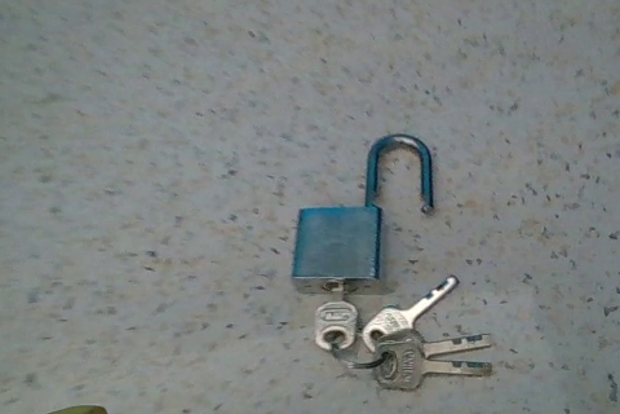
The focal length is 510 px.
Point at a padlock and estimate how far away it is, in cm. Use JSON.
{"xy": [337, 249], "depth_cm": 16.4}
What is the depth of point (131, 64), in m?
0.23
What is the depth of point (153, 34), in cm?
23.7
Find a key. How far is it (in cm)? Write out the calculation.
Position in the image: (393, 320)
Edges: (363, 339), (457, 282)
Span in the image = √((457 - 363)² + (339 - 282)²) = 110 px
True span ≈ 3.6 cm
Distance from the camera = focal length × true span / span in the image = 510 × 3.6 / 110 = 16.7 cm
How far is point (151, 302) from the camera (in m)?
0.18
